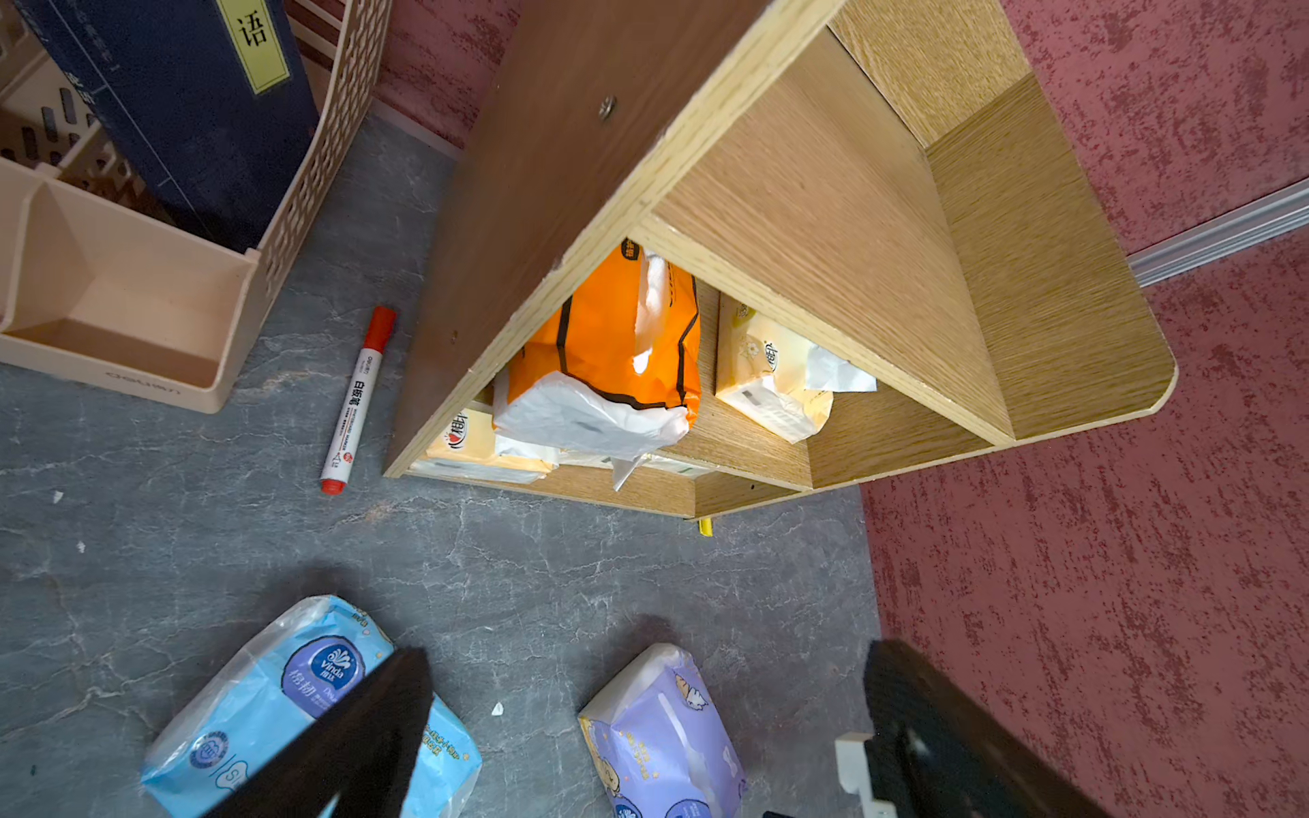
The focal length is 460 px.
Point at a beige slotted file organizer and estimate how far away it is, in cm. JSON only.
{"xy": [133, 308], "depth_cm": 29.0}
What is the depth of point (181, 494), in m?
0.285
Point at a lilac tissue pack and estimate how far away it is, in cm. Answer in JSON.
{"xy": [665, 759], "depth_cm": 35.9}
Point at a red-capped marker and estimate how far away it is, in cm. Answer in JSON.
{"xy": [338, 464], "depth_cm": 32.6}
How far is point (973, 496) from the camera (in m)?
0.721
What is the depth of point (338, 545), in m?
0.325
